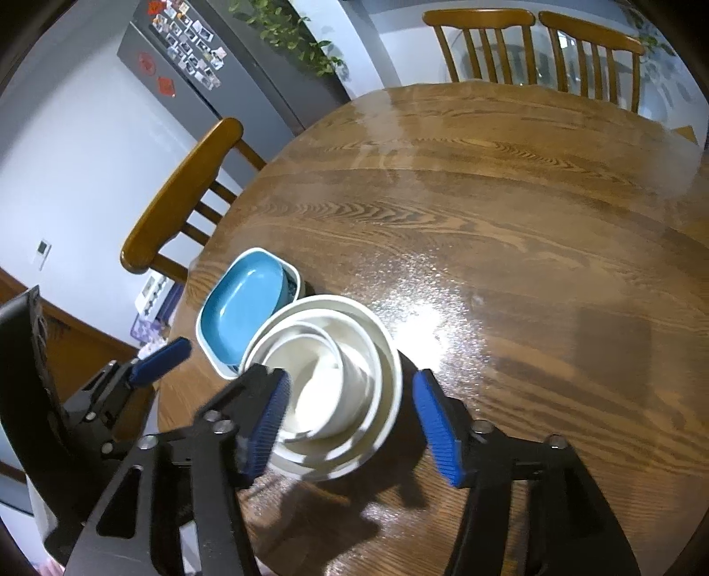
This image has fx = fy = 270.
The blue plate at (x=242, y=306) to pixel (x=456, y=177), how far?
1. 17.3 centimeters
2. 29.5 centimeters
3. 50.3 centimeters
2
does the blue plate at (x=242, y=306) sit closer to the lens than pixel (x=189, y=258) does
1. Yes
2. No
1
What's the depth to pixel (x=456, y=177)?
1. 16.0 centimeters
2. 27.8 centimeters
2
Tell me how far into the scene pixel (x=460, y=262) sits, measured from the camera.
1. 5.1 centimeters
2. 23.3 centimeters
3. 10.9 centimeters
2
What's the z-distance of pixel (x=518, y=374) from the camera?
1. 81.7 centimeters
2. 28.9 centimeters
3. 17.2 centimeters
4. 48.6 centimeters
3
closest to cam between pixel (x=191, y=102) and pixel (x=540, y=282)?
1. pixel (x=191, y=102)
2. pixel (x=540, y=282)
2
depth of pixel (x=250, y=502)
1. 12.6 centimeters
2. 20.9 centimeters
2
Find the real distance, not the image one, between pixel (x=250, y=502) and pixel (x=191, y=102).
1. 359.7 centimeters
2. 75.5 centimeters
3. 164.8 centimeters
4. 34.6 centimeters
3
